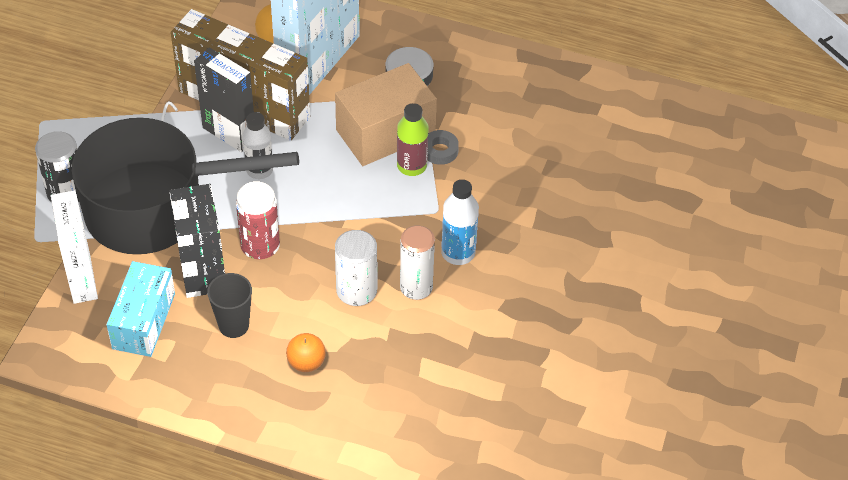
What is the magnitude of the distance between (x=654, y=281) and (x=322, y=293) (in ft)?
1.773

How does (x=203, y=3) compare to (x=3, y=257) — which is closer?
(x=3, y=257)

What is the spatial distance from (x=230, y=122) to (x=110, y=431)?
33.27 inches

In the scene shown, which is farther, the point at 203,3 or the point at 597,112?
the point at 203,3

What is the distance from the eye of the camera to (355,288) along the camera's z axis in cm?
263.0

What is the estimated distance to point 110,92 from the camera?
3909mm

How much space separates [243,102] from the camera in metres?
2.780

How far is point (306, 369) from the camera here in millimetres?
2564

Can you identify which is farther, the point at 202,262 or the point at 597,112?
the point at 597,112

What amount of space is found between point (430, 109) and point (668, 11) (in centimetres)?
145.2

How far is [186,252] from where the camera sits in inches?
101.67

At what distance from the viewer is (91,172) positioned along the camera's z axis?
9.110 feet

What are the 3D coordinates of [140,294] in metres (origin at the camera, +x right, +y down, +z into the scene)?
(-0.441, 0.085, 2.592)

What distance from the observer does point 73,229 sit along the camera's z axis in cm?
254.4

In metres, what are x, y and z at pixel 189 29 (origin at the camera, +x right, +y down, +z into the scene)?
(-0.398, -0.358, 2.830)

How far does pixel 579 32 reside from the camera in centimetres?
406.1

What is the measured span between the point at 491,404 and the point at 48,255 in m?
1.412

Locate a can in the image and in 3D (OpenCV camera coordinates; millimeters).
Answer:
(56,162), at (-593, -125, 2688)
